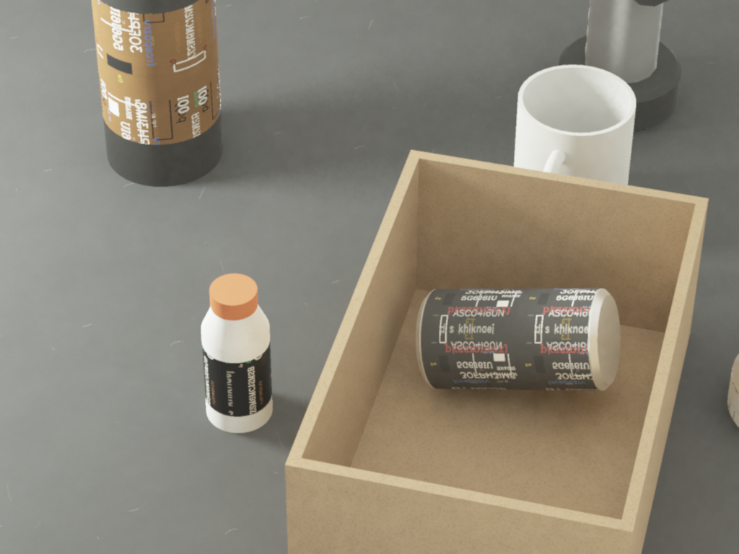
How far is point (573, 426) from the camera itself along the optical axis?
56.10 inches

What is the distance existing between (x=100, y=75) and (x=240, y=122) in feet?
0.449

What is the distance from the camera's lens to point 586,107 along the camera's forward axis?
157.6cm

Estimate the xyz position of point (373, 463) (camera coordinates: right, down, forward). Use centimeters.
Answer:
(0.3, 12.0, 139.9)

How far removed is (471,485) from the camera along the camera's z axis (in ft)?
4.546

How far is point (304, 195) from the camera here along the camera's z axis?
160.8cm

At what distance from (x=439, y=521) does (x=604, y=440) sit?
216 mm

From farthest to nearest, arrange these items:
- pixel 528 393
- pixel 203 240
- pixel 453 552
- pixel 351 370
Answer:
pixel 203 240, pixel 528 393, pixel 351 370, pixel 453 552

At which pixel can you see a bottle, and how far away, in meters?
(237, 356), 1.378 meters

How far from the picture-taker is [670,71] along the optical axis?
1666 millimetres

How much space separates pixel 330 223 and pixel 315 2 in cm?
28.5

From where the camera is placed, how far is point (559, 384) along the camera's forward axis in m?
1.392

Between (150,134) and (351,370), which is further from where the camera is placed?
(150,134)

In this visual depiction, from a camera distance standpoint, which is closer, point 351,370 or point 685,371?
point 351,370

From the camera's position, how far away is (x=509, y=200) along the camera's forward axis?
4.763 ft

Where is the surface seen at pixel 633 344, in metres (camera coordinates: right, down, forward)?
(0.180, 0.046, 1.484)

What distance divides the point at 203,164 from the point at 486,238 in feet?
0.830

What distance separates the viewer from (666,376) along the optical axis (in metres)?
1.293
